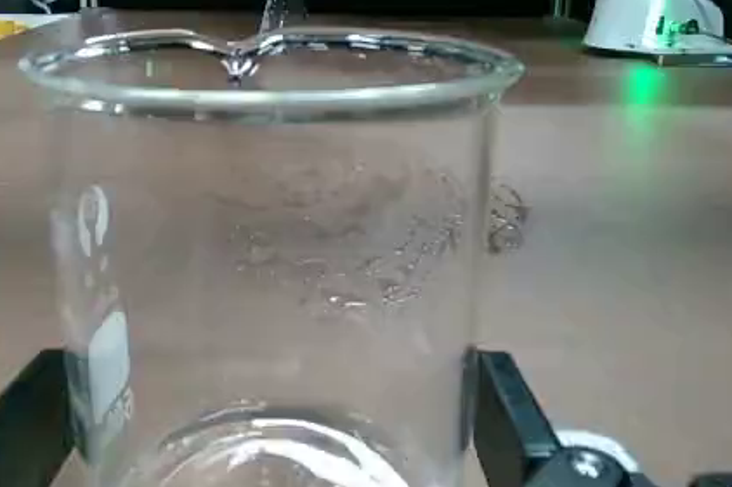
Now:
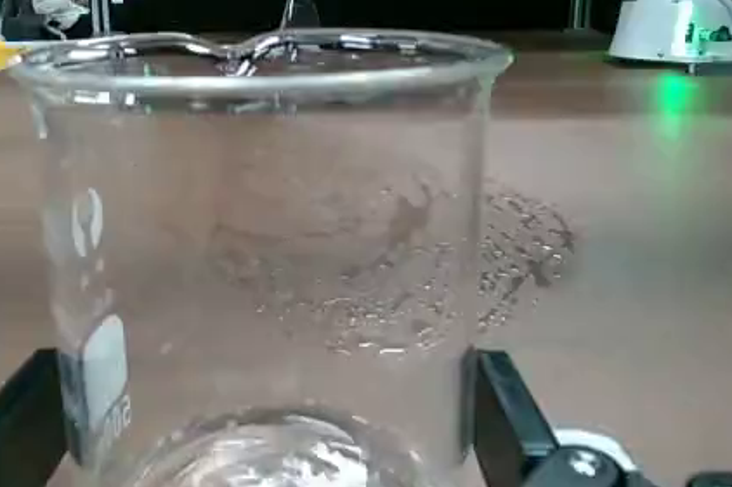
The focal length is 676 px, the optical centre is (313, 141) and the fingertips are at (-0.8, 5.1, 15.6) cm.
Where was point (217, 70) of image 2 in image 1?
[221, 66]
